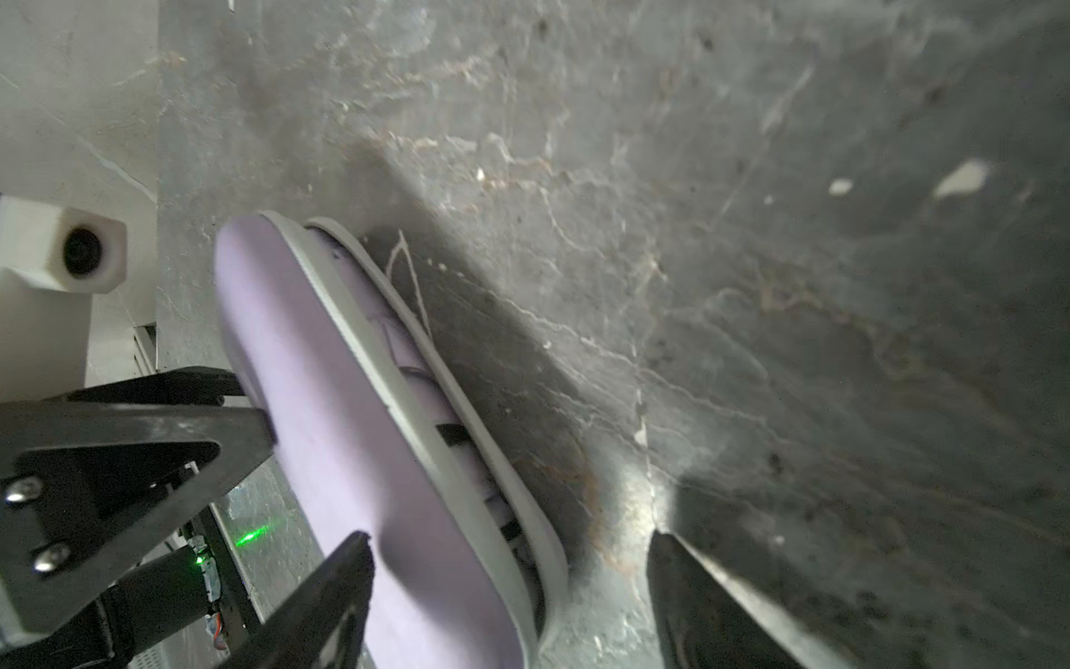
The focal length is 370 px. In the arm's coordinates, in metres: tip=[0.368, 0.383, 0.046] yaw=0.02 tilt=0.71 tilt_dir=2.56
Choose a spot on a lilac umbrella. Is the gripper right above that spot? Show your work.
Lilac umbrella: pixel (405, 347)
Spot straight below the gripper: (573, 497)
Error right in the image ≈ -0.055 m
Error up in the image ≈ 0.044 m
Image right, in the arm's axes = (cos(yaw), sin(yaw)) = (cos(0.02), sin(0.02)) = (1.000, 0.020)
Image up, in the arm's axes = (-sin(yaw), cos(yaw)) = (-0.020, 1.000)
Move = error right * image right + error up * image up = -0.055 * (1.000, 0.020) + 0.044 * (-0.020, 1.000) = (-0.056, 0.043) m
New position = tip + move = (0.368, 0.383) + (-0.056, 0.043) = (0.312, 0.426) m
Distance to move = sqrt((-0.056)^2 + 0.043^2) = 0.071 m
Lined up (within 0.02 m)? 0.071 >= 0.02, so no
